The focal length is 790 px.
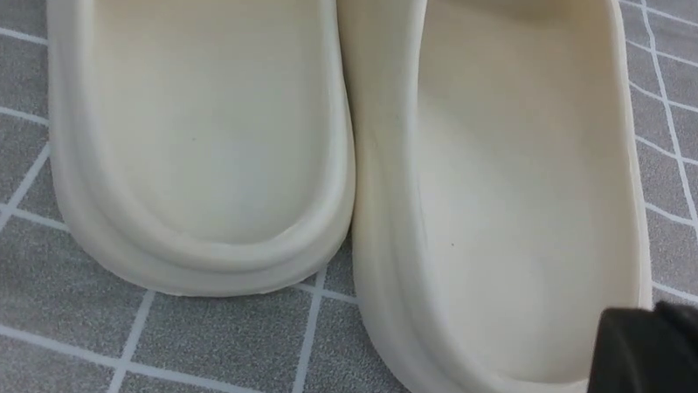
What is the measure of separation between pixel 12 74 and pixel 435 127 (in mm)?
149

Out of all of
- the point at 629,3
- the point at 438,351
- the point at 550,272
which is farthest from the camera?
the point at 629,3

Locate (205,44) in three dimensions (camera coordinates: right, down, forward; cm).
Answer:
(-5.1, -5.5, 28.0)

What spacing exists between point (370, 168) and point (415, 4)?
0.06 metres

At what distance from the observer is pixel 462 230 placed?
259 millimetres

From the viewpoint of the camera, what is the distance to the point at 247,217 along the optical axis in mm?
234

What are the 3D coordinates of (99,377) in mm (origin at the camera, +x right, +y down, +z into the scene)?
(-65, 47, 207)

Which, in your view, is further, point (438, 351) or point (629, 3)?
point (629, 3)

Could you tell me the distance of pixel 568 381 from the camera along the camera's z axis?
0.22m

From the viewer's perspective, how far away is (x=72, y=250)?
0.756ft

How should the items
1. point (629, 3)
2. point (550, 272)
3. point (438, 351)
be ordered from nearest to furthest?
point (438, 351)
point (550, 272)
point (629, 3)

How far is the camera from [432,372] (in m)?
0.22

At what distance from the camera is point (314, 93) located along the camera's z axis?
0.26 meters

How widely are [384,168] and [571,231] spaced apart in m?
0.07

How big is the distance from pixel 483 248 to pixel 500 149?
46 mm

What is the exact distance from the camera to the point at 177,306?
227 millimetres

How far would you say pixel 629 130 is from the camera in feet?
0.89

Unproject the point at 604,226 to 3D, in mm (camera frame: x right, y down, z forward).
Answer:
(84, 10, 262)

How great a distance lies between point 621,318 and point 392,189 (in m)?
0.13

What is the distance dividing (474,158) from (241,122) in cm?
8.4

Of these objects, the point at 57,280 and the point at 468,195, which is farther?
the point at 468,195

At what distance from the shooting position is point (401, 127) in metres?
0.24
